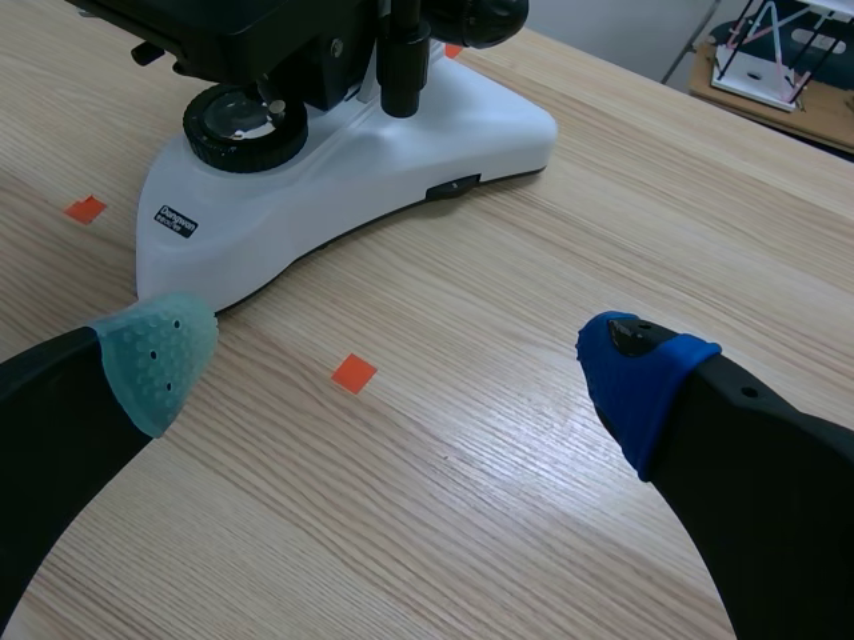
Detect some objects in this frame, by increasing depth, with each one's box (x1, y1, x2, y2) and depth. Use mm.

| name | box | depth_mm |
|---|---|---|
| black and white microscope | [69, 0, 558, 311] | 301 |
| orange square sticker | [332, 353, 378, 395] | 304 |
| orange square sticker | [64, 195, 107, 225] | 341 |

